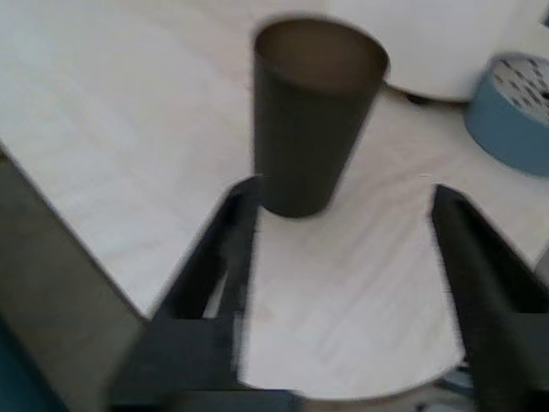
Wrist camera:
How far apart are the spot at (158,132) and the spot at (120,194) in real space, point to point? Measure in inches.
2.9 inches
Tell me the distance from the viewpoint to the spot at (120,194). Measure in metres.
0.322 metres
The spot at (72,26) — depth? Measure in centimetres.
47.2 centimetres
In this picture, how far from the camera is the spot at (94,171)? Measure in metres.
0.335 metres
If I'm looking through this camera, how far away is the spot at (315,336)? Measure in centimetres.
26.0 centimetres
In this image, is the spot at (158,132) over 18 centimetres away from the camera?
yes
